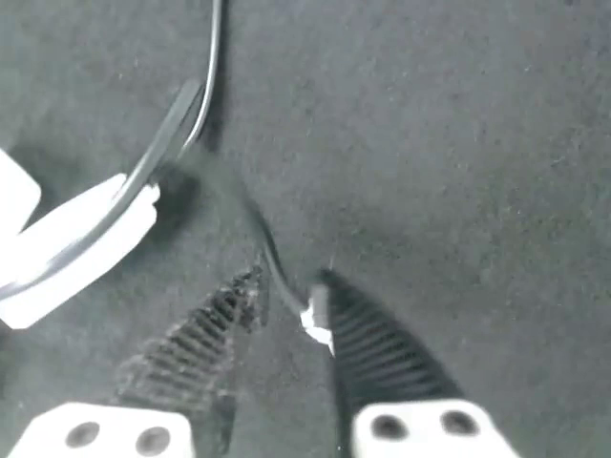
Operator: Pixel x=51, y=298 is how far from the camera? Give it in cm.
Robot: ~12.7 centimetres
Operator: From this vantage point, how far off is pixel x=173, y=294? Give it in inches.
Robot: ~6.2 inches
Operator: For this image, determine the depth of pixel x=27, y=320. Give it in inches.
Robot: ~5.1 inches
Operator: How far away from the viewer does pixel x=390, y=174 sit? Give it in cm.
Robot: ~15.2 centimetres
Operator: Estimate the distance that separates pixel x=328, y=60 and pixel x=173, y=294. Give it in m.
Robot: ~0.097 metres
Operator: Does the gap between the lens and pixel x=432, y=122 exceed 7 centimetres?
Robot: Yes
